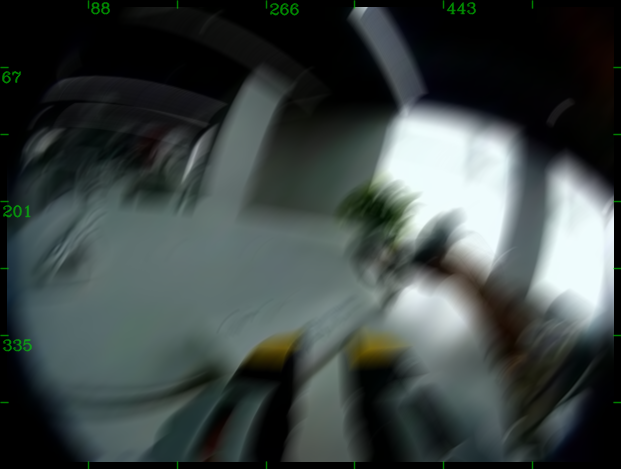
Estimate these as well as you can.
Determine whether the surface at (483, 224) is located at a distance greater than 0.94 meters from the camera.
yep
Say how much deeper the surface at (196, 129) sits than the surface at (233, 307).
3.6 meters
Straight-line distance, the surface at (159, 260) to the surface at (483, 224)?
2.7 meters
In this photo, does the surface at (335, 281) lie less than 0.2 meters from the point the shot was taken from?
nope
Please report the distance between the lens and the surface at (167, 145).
3.5 meters
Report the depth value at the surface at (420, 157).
2.2 meters
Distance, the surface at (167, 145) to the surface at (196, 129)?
0.9 meters
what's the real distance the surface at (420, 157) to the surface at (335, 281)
2.4 meters
